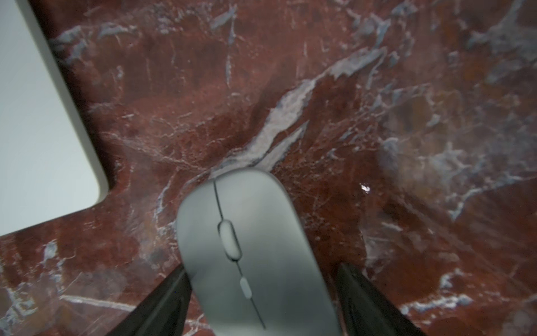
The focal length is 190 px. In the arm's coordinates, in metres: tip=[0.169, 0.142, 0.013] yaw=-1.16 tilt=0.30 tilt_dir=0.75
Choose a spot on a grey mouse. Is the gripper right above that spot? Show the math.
Grey mouse: pixel (252, 268)
Spot straight below the gripper: (265, 272)
Gap right in the image ≈ -0.005 m
Gap up in the image ≈ 0.010 m
Image right, in the arm's axes = (cos(yaw), sin(yaw)) = (cos(-1.16), sin(-1.16)) = (0.399, -0.917)
Image up, in the arm's axes = (-sin(yaw), cos(yaw)) = (0.917, 0.399)
Move = gap right * image right + gap up * image up = -0.005 * (0.399, -0.917) + 0.010 * (0.917, 0.399) = (0.007, 0.009) m
Target = tip + move = (0.169, 0.142) + (0.007, 0.009) = (0.176, 0.151) m
Distance to move = sqrt(0.007^2 + 0.009^2) = 0.011 m
Lined up (within 0.02 m)? 0.011 < 0.02, so yes
